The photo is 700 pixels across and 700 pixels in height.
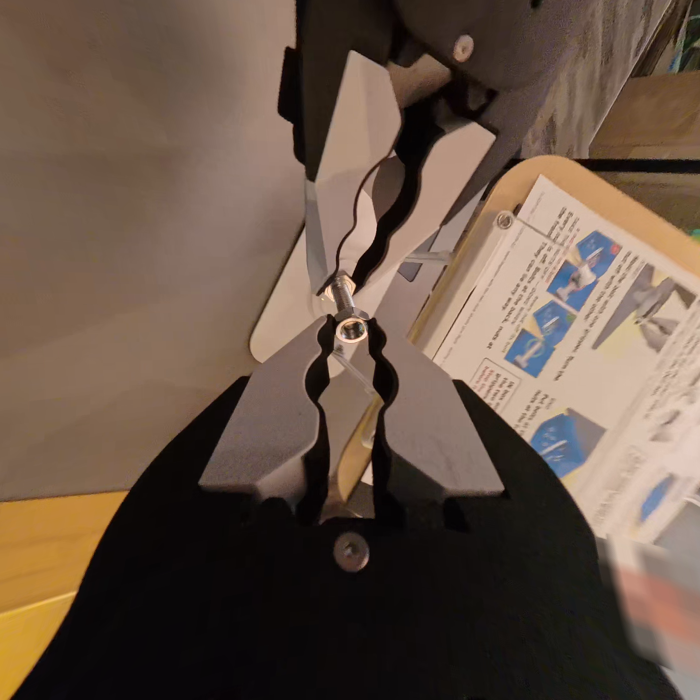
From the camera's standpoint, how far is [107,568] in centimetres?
5.0

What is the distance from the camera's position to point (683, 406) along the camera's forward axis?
0.262 meters

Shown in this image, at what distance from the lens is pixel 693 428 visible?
27.6 centimetres

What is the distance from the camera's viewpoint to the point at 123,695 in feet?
0.118

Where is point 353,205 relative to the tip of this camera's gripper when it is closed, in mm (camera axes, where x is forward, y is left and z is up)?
(-25, -1, 48)

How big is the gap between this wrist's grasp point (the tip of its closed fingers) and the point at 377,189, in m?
0.083

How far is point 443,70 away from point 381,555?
161mm

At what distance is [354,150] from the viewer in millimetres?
112

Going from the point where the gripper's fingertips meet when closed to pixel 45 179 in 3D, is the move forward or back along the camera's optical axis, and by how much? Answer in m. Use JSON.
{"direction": "forward", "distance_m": 0.027}

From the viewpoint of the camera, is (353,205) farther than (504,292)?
No

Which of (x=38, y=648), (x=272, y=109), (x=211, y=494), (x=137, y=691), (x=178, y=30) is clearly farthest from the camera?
(x=38, y=648)

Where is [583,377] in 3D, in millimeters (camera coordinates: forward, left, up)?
(250, -199, -24)

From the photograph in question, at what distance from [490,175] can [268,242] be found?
0.705ft

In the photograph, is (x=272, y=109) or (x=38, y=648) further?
(x=38, y=648)

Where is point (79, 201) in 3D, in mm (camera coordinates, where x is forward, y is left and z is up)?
(193, 178, 97)

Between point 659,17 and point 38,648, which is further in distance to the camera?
point 659,17

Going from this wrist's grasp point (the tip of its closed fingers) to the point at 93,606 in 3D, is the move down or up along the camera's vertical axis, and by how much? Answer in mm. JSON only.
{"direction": "down", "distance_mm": 55}

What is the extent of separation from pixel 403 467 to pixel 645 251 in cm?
30.5

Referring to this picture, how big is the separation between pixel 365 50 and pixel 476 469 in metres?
0.126

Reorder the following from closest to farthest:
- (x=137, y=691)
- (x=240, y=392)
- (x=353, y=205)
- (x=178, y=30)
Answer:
(x=137, y=691) < (x=240, y=392) < (x=353, y=205) < (x=178, y=30)

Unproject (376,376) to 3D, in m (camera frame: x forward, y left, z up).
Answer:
(0.109, -0.010, -0.010)

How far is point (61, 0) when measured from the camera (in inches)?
6.22

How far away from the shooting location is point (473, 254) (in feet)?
0.720

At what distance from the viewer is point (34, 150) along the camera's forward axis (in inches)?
6.79

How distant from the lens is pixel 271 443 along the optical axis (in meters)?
0.073

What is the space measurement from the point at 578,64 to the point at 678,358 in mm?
2643
